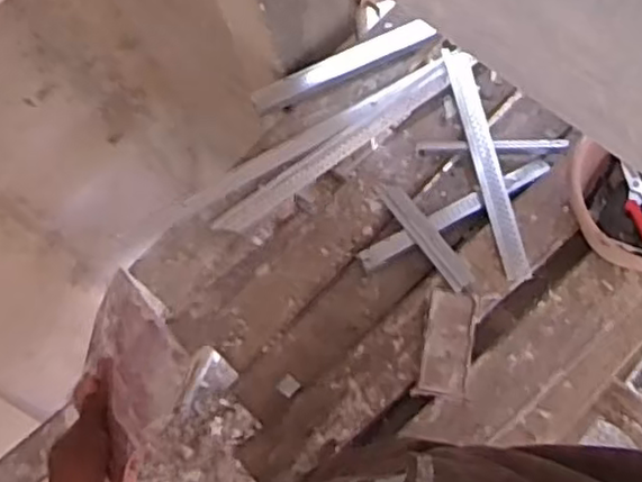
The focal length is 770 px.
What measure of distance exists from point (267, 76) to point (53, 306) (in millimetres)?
1328

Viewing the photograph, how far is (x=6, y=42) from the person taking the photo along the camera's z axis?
1695mm

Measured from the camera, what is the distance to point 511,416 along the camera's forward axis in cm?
110.3

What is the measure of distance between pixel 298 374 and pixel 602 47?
0.738 m

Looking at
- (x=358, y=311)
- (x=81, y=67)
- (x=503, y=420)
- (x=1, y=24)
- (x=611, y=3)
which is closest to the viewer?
(x=611, y=3)

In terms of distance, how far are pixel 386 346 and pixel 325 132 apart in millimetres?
394

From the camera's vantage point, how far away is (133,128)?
2229 mm

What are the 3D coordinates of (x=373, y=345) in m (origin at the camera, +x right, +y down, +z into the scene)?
(0.079, 0.154, 1.147)

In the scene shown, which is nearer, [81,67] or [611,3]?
[611,3]

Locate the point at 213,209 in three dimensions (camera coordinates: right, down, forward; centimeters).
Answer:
(-17.6, -5.3, 129.1)

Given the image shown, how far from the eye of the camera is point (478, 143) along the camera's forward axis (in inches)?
48.26

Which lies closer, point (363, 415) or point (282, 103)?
point (363, 415)

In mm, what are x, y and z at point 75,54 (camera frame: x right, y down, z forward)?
(-577, -443, 1864)

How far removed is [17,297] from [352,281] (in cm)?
137.8

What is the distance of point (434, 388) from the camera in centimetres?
111.2

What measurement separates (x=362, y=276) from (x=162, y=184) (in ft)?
4.383

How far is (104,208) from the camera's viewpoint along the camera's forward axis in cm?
233.1

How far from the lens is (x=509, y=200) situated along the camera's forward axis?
1203mm

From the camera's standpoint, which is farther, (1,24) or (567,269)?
(1,24)

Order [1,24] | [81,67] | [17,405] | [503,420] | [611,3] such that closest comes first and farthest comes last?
1. [611,3]
2. [503,420]
3. [1,24]
4. [81,67]
5. [17,405]

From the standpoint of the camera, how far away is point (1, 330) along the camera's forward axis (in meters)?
2.292

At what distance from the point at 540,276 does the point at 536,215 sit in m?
0.100

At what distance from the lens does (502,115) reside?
1.307 meters
